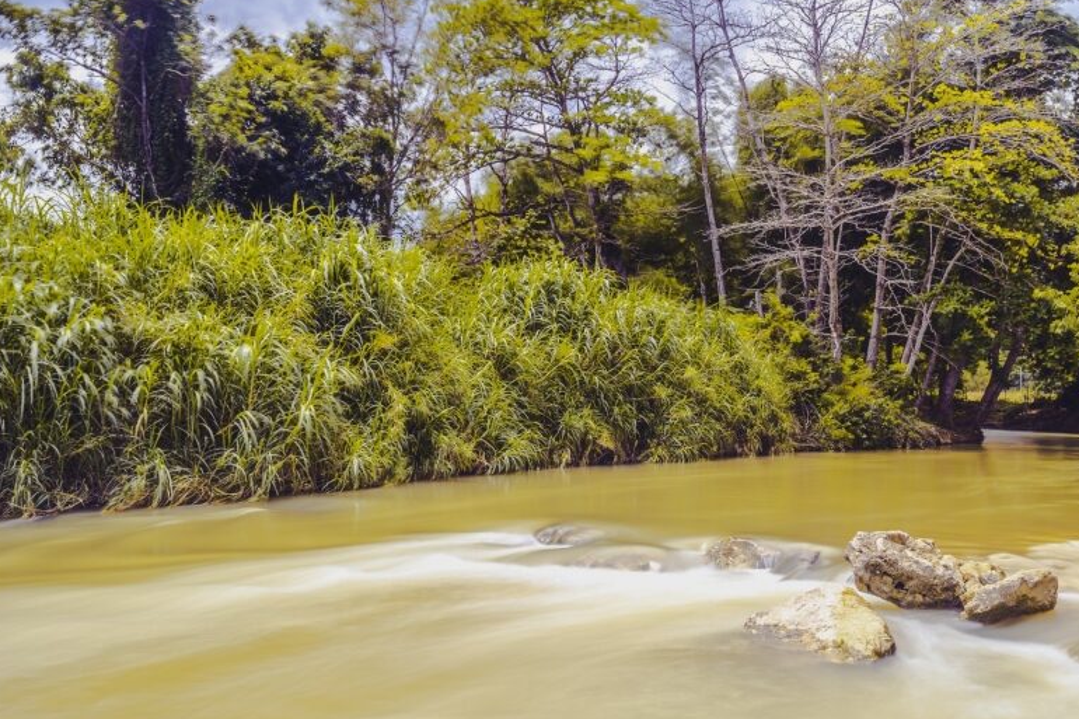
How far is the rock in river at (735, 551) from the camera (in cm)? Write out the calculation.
Edge pixels: (703, 553), (774, 554)
Real size ≈ 35.7 cm
Apparent size = sqrt((774 - 703)^2 + (554 - 553)^2) = 71 px
Focal length ≈ 810 px
Distance from the camera = focal length * real size / apparent size = 810 * 35.7 / 71 = 407.3 cm
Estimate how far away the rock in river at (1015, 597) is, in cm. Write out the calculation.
Edge pixels: (961, 610), (1058, 585)
Real size ≈ 36.4 cm
Apparent size = sqrt((1058 - 961)^2 + (610 - 585)^2) = 100 px
Distance from the camera = focal length * real size / apparent size = 810 * 36.4 / 100 = 294.8 cm
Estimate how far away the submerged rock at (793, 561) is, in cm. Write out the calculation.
Edge pixels: (770, 567), (822, 561)
Real size ≈ 25.0 cm
Apparent size = sqrt((822 - 770)^2 + (567 - 561)^2) = 52 px
Distance from the camera = focal length * real size / apparent size = 810 * 25.0 / 52 = 389.4 cm
